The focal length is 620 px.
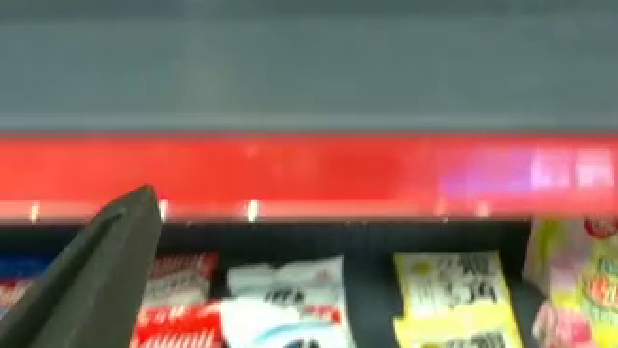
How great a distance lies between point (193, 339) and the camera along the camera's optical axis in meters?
0.559

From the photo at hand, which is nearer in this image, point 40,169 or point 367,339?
point 40,169

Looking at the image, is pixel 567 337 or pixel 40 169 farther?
pixel 567 337

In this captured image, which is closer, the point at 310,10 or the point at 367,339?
the point at 310,10

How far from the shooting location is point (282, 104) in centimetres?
27.5

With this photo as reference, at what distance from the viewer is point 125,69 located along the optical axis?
1.013ft

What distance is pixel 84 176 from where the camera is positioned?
268 millimetres

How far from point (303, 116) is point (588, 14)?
17.7 cm

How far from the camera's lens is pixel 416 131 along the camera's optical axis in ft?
0.843

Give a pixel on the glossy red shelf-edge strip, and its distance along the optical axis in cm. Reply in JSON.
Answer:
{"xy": [320, 173], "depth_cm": 26.0}

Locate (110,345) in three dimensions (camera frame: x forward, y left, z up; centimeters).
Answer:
(10.1, 3.2, -2.8)

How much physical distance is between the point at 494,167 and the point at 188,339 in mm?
387

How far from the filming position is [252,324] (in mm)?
531

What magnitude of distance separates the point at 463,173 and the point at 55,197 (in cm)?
17.1

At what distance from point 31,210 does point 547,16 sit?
0.271m

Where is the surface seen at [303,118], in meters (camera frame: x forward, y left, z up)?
(0.266, 0.002, 0.022)

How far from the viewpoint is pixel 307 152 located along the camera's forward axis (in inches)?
10.18

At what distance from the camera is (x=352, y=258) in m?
0.652
